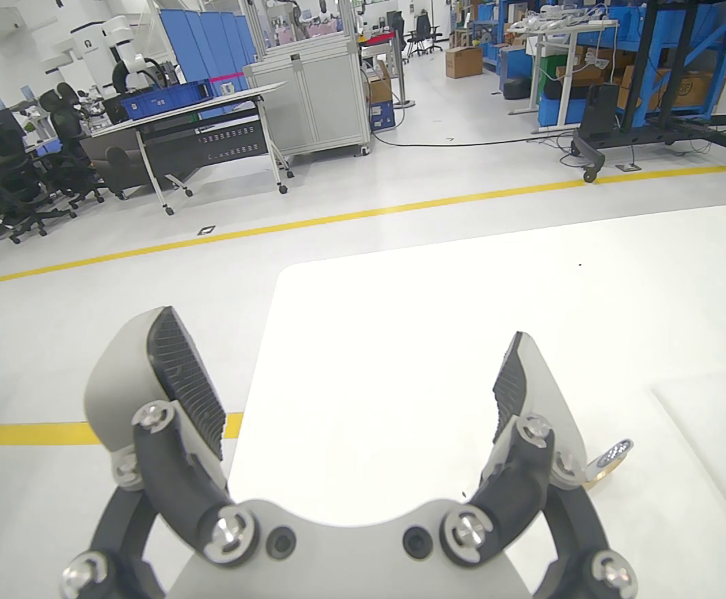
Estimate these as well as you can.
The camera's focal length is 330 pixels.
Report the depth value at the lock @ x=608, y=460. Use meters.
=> 0.204m
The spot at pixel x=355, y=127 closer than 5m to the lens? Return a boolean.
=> true
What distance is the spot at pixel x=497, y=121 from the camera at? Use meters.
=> 3.218m
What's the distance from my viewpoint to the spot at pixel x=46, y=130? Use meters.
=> 3.411m
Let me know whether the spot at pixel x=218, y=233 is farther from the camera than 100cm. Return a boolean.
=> true
